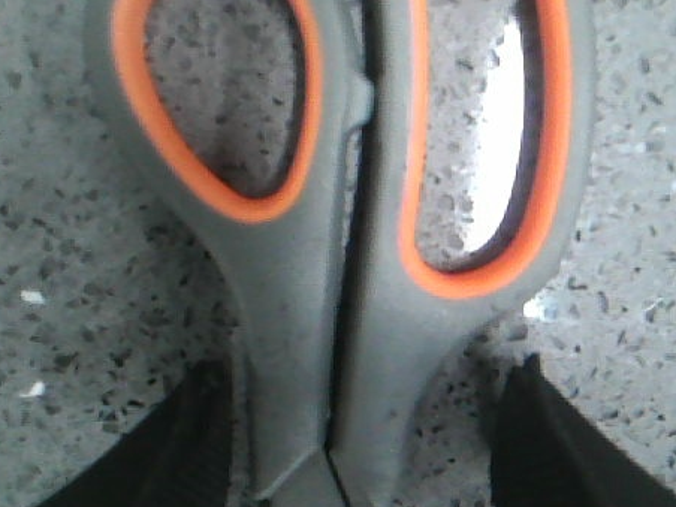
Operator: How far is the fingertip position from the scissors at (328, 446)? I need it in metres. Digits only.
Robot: 0.010
